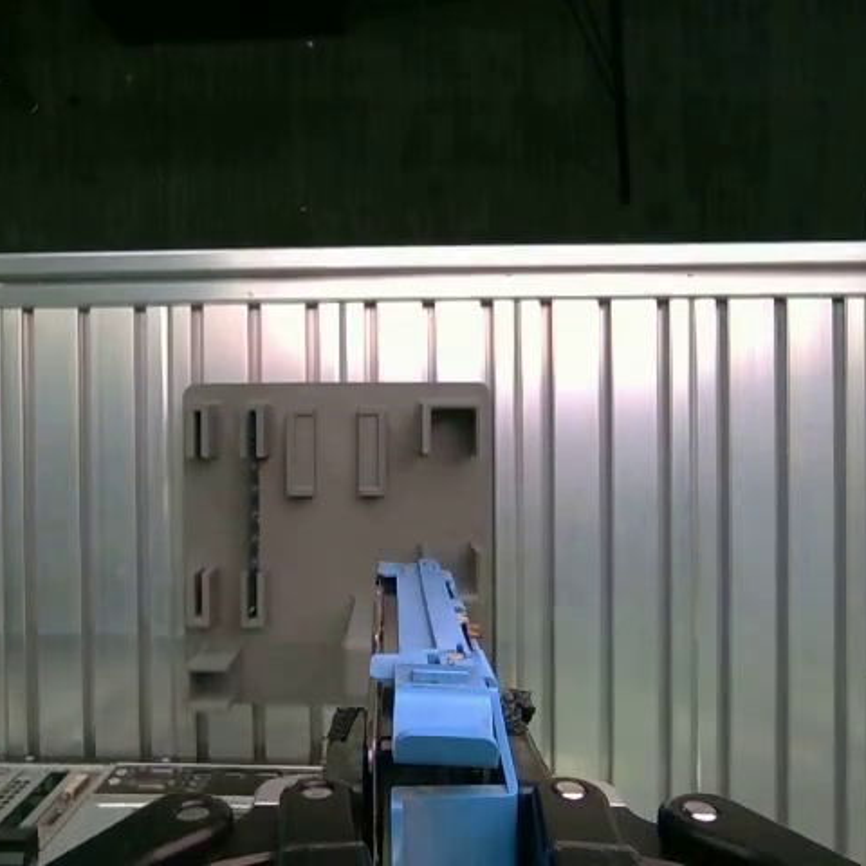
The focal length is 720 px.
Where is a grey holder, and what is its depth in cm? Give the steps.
Pixel: (374, 473)
Edges: (186, 547), (491, 547)
Apparent size = 491 - 186 = 305 px
True size ~ 20.4 cm
Depth = focal length * true size / apparent size = 720 * 20.4 / 305 = 48.2 cm
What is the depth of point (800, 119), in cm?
127.8
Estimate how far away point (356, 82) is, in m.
1.292
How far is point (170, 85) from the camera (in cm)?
130.0
